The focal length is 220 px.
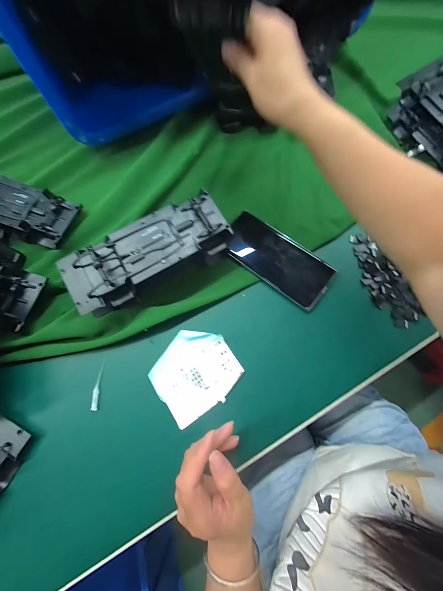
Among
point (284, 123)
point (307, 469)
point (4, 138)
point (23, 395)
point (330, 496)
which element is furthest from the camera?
point (4, 138)

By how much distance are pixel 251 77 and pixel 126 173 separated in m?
0.251

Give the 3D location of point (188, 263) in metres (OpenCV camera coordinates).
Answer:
(-0.045, -0.044, 0.300)

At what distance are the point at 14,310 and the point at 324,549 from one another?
419mm

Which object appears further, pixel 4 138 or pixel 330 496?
pixel 4 138

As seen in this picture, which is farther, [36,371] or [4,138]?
[4,138]

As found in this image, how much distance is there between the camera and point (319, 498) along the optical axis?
243 millimetres

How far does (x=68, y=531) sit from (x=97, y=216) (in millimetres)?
439

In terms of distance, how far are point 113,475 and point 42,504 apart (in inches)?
3.13

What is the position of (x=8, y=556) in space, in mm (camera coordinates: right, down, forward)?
(-247, 302, 256)

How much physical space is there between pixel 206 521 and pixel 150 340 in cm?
18.5

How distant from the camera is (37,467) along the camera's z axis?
0.260 metres

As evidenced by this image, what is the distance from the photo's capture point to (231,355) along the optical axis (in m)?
0.281

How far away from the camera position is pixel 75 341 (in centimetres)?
28.0

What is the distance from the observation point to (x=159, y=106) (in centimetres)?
37.8

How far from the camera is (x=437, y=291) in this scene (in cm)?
20.0

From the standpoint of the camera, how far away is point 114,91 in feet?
1.169

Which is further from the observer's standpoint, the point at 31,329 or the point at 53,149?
the point at 53,149

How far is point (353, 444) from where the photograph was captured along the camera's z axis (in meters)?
0.362

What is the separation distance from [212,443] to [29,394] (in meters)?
0.241

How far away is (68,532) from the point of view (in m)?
0.291

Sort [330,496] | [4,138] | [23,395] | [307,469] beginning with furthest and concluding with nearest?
[4,138] > [307,469] > [23,395] > [330,496]

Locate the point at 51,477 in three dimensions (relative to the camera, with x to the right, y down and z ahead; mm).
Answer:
(-209, 223, 271)
